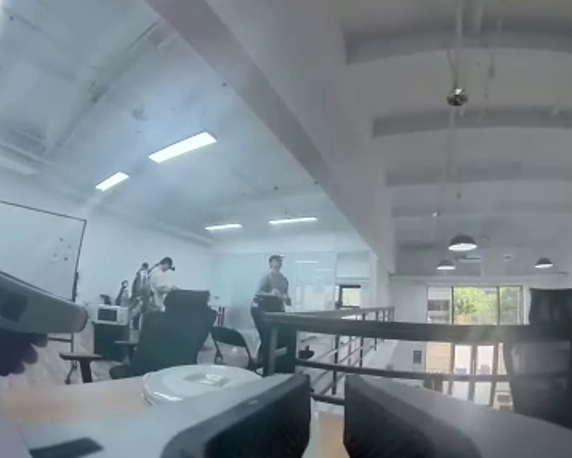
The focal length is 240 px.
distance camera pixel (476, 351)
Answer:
approximately 16.2 feet
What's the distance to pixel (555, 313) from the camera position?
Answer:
approximately 1.6 feet
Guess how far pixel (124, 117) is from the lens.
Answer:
approximately 11.6 feet
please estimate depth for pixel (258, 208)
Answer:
approximately 22.5 feet
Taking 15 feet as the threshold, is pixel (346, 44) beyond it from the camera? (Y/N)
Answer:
N
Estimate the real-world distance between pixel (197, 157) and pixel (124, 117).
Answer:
approximately 5.0 feet
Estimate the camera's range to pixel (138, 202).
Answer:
approximately 21.4 feet
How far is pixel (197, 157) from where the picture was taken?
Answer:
approximately 15.4 feet
